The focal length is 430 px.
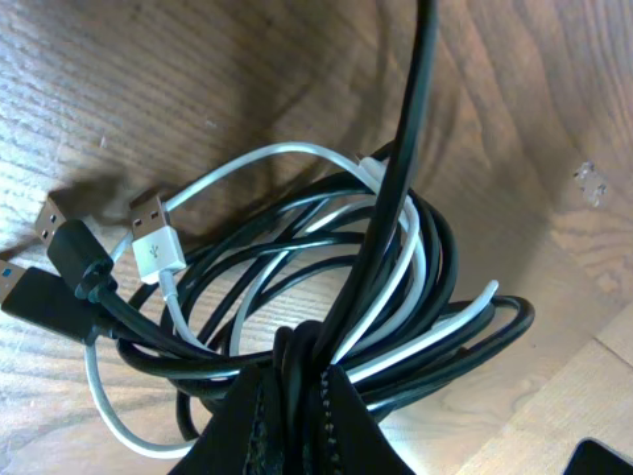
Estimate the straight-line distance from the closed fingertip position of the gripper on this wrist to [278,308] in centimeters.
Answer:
11.8

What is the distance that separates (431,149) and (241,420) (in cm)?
16.9

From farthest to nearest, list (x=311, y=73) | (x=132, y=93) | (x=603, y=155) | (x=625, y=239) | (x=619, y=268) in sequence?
(x=619, y=268)
(x=625, y=239)
(x=603, y=155)
(x=311, y=73)
(x=132, y=93)

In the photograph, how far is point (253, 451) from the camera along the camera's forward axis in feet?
0.213

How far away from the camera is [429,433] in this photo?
1.764ft

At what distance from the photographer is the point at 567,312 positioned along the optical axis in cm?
53.6

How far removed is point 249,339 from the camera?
8.54 inches

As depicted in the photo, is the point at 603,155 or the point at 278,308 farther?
the point at 603,155

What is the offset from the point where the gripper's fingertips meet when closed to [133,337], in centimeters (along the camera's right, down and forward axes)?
(-4.7, -0.5, 2.5)

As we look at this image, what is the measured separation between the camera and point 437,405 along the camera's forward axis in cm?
48.0

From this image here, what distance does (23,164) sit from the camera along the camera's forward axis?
4.45 inches

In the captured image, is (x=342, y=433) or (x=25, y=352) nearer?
(x=342, y=433)

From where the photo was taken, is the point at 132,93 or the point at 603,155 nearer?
the point at 132,93

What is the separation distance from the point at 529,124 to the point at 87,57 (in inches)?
8.62

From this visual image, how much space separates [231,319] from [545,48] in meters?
0.192

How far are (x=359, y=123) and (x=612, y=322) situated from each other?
0.741 metres

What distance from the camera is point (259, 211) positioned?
0.556ft

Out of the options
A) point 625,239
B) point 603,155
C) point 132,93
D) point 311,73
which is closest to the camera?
point 132,93

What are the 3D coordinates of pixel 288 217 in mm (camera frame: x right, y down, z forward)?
(-12, -8, 176)

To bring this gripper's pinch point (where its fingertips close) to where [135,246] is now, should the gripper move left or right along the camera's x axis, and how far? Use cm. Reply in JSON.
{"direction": "left", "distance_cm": 5.1}

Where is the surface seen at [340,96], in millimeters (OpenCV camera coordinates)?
(9, -52, 158)

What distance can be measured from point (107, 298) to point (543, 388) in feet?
2.711

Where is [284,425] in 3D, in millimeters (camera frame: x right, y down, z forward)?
(-6, 35, 78)

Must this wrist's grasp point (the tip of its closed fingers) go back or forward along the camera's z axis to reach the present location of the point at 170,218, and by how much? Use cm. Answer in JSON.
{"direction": "forward", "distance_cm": 5.4}

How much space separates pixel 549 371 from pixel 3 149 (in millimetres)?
785

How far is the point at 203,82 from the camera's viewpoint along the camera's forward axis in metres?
0.128

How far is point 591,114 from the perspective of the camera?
269mm
